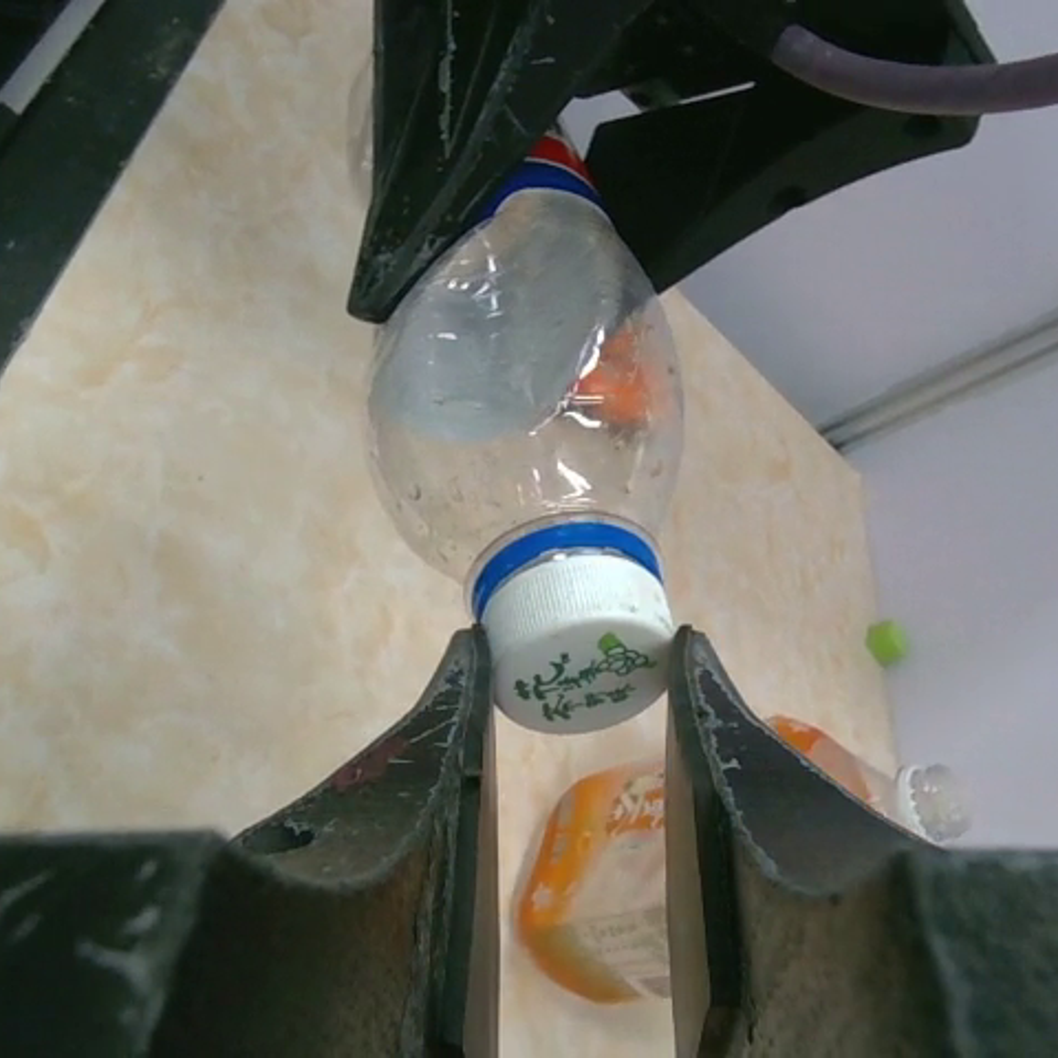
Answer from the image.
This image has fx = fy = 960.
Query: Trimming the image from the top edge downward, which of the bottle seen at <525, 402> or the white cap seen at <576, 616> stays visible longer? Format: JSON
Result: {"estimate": "the white cap"}
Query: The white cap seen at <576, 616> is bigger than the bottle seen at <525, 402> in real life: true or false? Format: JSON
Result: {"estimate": "false"}
